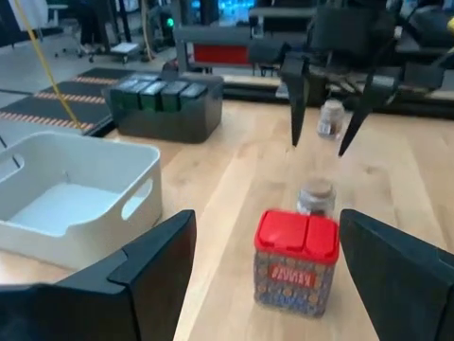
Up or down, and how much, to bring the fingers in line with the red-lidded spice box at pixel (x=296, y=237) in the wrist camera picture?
Down 7.4 cm.
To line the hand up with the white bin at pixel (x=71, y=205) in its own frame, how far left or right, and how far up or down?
Left 22.9 cm, down 12.0 cm.
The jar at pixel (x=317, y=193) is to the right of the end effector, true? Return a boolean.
True
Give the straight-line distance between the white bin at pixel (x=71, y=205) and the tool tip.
37.0 cm.
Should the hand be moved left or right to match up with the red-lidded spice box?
Right.
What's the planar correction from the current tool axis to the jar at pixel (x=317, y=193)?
Right 7.3 cm, down 7.5 cm.
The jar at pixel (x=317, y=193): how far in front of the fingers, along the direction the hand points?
20.0 cm.
